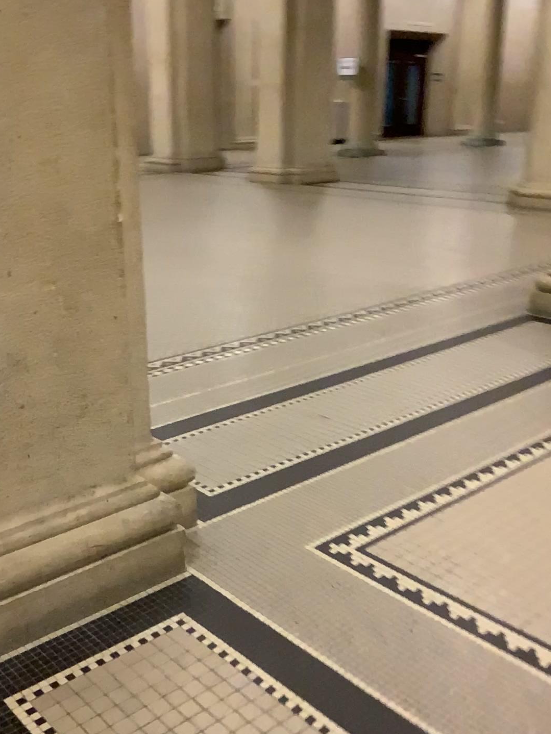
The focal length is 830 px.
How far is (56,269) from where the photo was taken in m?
1.83

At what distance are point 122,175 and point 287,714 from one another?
1.24 meters

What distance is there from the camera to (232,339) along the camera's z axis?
4271 mm

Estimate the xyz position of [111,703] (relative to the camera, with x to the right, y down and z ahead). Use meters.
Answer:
(-0.34, 0.70, 1.71)

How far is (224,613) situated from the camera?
6.69 feet

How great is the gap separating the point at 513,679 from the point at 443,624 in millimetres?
234

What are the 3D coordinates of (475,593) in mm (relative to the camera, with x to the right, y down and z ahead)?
(514, 585, 2157)

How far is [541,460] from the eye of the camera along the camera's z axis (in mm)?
2970

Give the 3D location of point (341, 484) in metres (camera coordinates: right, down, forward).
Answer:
(0.22, 0.39, 2.76)

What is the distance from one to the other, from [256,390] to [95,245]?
1770 mm

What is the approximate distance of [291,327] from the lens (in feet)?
14.8

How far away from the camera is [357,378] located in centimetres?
377

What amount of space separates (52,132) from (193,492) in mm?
1252

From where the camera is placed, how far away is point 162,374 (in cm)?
373

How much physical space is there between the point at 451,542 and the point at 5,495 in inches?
49.9

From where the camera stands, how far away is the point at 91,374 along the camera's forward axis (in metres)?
1.96

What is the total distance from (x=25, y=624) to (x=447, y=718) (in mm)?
967

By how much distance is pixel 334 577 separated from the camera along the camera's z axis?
2.20m
